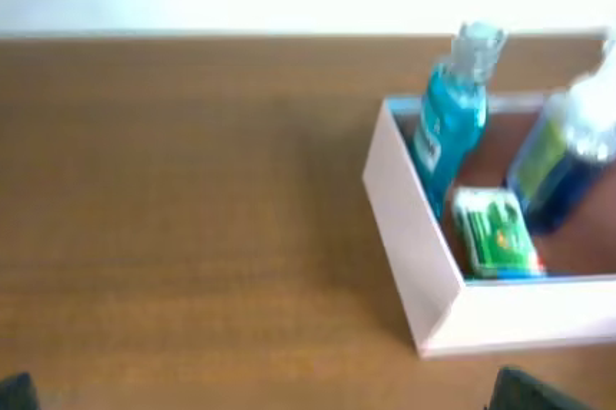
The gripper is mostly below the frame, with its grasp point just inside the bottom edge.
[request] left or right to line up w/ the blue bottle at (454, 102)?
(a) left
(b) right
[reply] (b)
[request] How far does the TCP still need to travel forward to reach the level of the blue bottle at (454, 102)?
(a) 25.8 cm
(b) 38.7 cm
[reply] (a)
